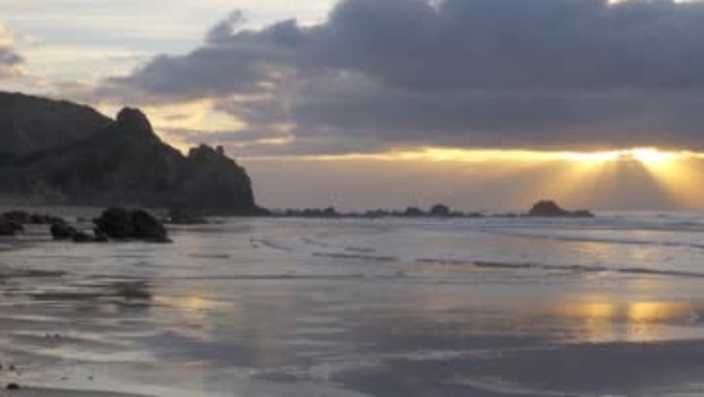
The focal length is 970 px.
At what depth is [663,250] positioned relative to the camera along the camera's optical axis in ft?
138

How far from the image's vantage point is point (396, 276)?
25.9 meters

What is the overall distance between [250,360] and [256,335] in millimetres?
2235

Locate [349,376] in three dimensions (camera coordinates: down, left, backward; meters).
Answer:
(1.93, 0.03, -10.50)

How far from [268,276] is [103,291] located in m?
6.29

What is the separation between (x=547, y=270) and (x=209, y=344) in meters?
18.1

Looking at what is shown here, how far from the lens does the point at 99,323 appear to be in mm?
14416

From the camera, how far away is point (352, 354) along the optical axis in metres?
12.0

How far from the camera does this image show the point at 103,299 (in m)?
17.9

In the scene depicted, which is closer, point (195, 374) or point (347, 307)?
point (195, 374)

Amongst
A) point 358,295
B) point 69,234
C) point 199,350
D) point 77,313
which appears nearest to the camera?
point 199,350

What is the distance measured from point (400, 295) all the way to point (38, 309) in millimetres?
7494

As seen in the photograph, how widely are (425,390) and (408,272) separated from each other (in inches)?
696

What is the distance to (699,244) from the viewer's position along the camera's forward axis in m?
47.5

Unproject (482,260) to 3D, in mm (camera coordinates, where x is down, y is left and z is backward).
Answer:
(2152, -4504, -33790)

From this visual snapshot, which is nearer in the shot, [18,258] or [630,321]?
[630,321]

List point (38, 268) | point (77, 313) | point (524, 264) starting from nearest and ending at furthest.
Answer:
point (77, 313) < point (38, 268) < point (524, 264)

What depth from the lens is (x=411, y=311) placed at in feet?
55.5

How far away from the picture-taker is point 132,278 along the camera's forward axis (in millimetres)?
23463

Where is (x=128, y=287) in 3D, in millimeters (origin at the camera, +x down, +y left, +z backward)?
(1933, 4820, -20676)

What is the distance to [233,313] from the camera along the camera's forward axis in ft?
53.5

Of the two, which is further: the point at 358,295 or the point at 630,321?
the point at 358,295

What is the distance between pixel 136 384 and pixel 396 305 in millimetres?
8836
